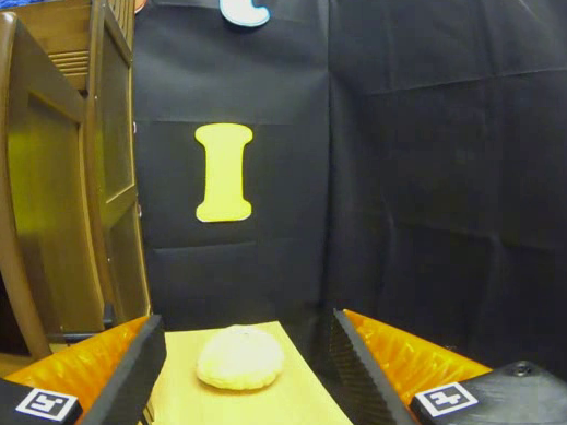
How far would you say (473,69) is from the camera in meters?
0.613

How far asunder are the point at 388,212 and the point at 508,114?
453 millimetres

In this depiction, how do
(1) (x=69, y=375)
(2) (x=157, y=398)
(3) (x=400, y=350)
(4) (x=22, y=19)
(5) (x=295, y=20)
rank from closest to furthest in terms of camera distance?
(1) (x=69, y=375), (3) (x=400, y=350), (4) (x=22, y=19), (2) (x=157, y=398), (5) (x=295, y=20)

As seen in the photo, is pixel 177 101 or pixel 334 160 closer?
pixel 177 101

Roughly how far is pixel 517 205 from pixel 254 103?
2.578ft

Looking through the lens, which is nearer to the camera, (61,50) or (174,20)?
(61,50)

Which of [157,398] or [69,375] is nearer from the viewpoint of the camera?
[69,375]

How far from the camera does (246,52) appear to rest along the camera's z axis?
37.82 inches

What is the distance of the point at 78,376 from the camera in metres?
0.089

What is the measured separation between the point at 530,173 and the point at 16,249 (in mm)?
724

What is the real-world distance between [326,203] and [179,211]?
0.486 metres

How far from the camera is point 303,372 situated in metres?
0.670

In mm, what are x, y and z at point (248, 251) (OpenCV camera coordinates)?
(-107, 142, 1094)

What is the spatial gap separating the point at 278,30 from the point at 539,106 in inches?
33.14

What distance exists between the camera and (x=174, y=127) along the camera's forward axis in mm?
913

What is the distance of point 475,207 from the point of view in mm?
672

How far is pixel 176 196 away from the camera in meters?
0.959

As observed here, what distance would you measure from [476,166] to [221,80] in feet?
2.433

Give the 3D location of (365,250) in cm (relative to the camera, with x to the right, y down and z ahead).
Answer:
(24.7, 13.5, 103.5)

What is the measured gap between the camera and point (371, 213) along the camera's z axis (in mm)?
997

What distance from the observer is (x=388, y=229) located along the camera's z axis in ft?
3.085

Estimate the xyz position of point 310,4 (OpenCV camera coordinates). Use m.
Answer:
(0.119, -0.816, 1.027)

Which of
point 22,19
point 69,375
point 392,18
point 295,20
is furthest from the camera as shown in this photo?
point 295,20
